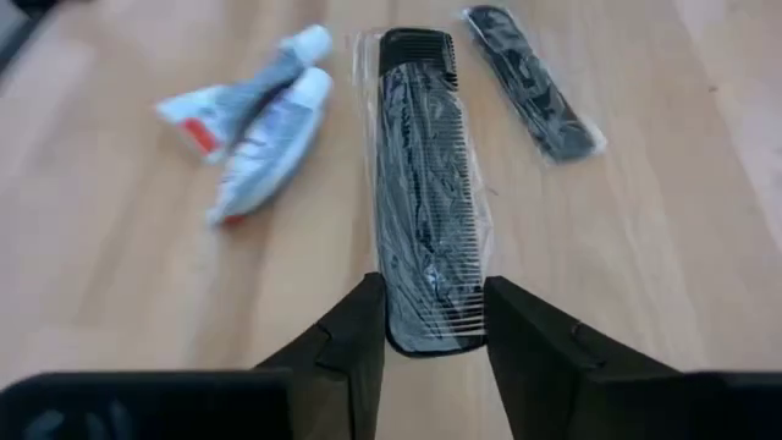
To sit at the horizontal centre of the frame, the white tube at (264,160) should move right.
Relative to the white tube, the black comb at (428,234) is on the right in the image.
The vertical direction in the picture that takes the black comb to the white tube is up.
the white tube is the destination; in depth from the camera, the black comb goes farther
